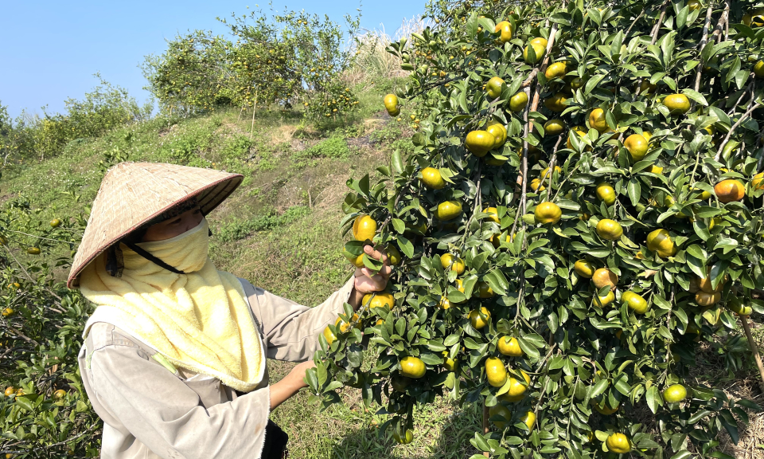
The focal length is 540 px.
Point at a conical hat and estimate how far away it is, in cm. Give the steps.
Location: (144, 202)
Edges: (74, 256), (241, 175)
Apparent size = sqrt((241 - 74)**2 + (256 - 175)**2) = 186 px
Physical size ~ 42.6 cm
Distance = focal length * physical size / apparent size = 540 * 42.6 / 186 = 123.7 cm
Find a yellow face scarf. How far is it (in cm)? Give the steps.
Location: (181, 308)
Edges: (99, 257), (264, 362)
Apparent size = sqrt((264 - 99)**2 + (362 - 257)**2) = 196 px
Physical size ~ 45.8 cm
Distance = focal length * physical size / apparent size = 540 * 45.8 / 196 = 126.2 cm
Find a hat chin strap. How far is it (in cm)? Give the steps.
Location: (151, 257)
Edges: (122, 241), (185, 273)
Apparent size = sqrt((185 - 122)**2 + (273 - 241)**2) = 71 px
Physical size ~ 16.2 cm
Distance = focal length * physical size / apparent size = 540 * 16.2 / 71 = 123.2 cm
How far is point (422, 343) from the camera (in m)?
0.962
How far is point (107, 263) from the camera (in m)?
1.212
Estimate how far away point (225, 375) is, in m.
1.233
